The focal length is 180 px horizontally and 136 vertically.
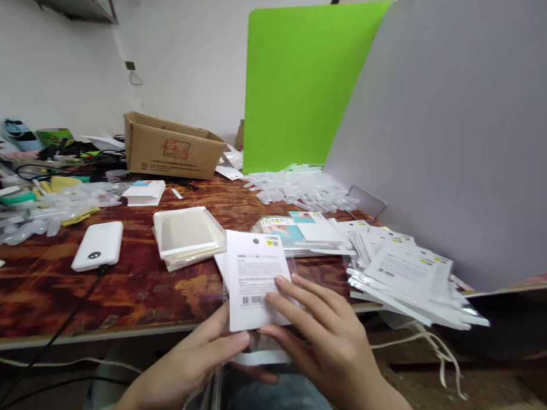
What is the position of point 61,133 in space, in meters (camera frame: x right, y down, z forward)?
(-1.154, -0.530, 0.788)

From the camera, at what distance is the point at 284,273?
0.793 feet

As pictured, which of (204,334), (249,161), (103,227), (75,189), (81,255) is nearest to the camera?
(204,334)

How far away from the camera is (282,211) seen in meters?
0.576

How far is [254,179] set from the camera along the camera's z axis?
2.517 feet

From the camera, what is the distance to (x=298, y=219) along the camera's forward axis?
481 millimetres

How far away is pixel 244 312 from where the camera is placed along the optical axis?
0.185 metres

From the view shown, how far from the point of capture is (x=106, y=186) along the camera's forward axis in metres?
0.487

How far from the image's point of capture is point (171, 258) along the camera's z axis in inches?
12.18

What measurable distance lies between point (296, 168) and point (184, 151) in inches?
17.65

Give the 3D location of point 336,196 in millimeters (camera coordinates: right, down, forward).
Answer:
(202, -37, 673)

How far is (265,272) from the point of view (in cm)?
22.8

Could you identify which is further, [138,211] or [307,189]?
[307,189]

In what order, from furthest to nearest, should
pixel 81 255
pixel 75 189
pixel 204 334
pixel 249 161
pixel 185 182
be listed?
pixel 249 161
pixel 185 182
pixel 75 189
pixel 81 255
pixel 204 334

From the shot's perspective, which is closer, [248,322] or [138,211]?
[248,322]

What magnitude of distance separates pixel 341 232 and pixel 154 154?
614 mm

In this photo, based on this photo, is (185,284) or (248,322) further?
(185,284)

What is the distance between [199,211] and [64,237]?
322mm

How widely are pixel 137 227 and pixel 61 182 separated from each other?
1.074 ft

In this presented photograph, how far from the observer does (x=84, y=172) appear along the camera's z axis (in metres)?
0.558

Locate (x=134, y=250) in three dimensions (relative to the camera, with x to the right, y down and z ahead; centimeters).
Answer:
(-29.5, 13.0, 33.9)

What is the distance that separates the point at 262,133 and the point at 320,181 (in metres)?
0.326

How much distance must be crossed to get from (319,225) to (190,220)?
12.16 inches
